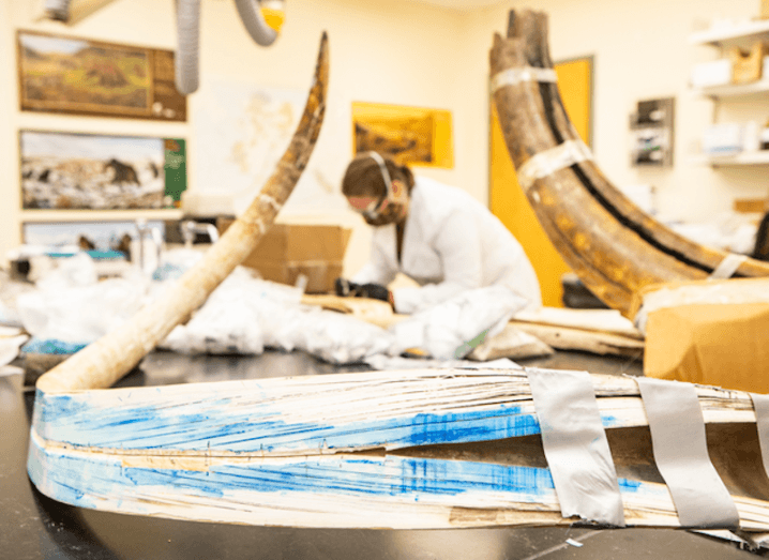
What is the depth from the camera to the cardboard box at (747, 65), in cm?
407.4
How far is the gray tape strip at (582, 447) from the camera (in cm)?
51.3
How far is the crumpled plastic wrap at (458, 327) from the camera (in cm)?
123.2
